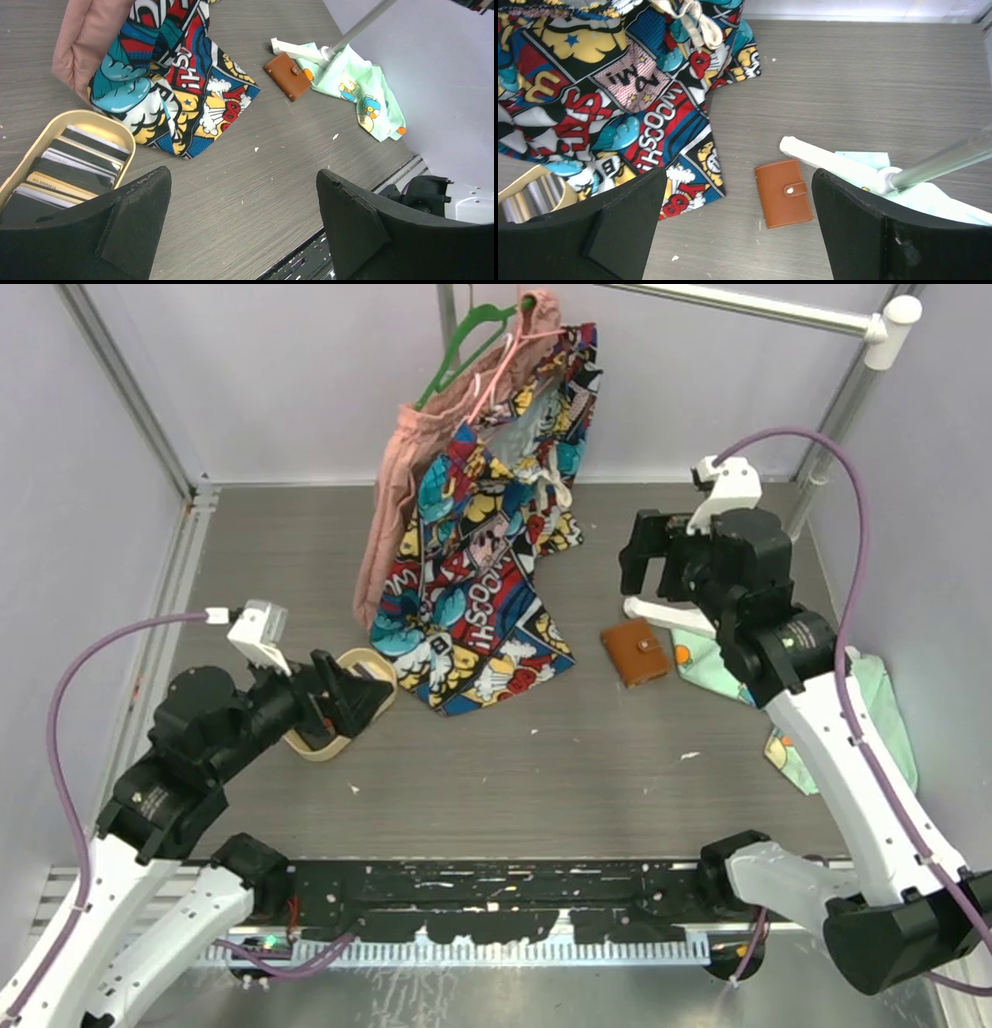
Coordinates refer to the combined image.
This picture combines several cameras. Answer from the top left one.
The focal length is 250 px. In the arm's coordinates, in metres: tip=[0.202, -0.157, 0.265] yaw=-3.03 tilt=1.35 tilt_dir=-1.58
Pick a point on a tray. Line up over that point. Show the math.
Tray: pixel (51, 127)
Going straight down, the gripper lands at: (159, 224)
Offset right in the image: about -0.148 m
Offset up in the image: about 0.096 m
Image right, in the arm's axes = (cos(yaw), sin(yaw)) = (cos(-3.03), sin(-3.03)) = (-0.994, -0.111)
Image up, in the arm's axes = (-sin(yaw), cos(yaw)) = (0.111, -0.994)
Move = offset right * image right + offset up * image up = -0.148 * (-0.994, -0.111) + 0.096 * (0.111, -0.994) = (0.158, -0.079) m
Target = tip + move = (0.202, -0.157) + (0.158, -0.079) = (0.360, -0.236) m
Distance to move = sqrt(0.158^2 + (-0.079)^2) = 0.177 m
Lined up to begin with (within 0.02 m)? 0.177 >= 0.02, so no
